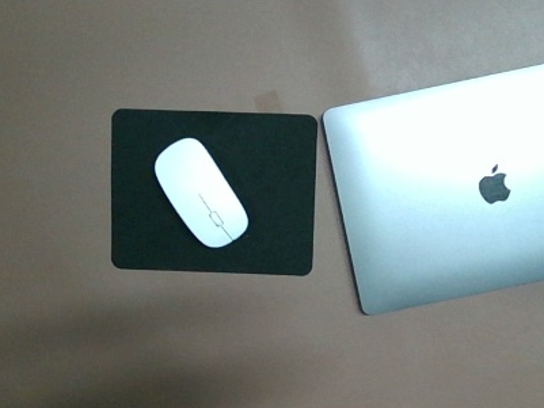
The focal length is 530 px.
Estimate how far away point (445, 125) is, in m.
0.516
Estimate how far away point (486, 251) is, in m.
0.527
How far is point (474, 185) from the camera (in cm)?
52.1
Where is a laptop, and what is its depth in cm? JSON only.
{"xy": [495, 182], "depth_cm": 52.0}
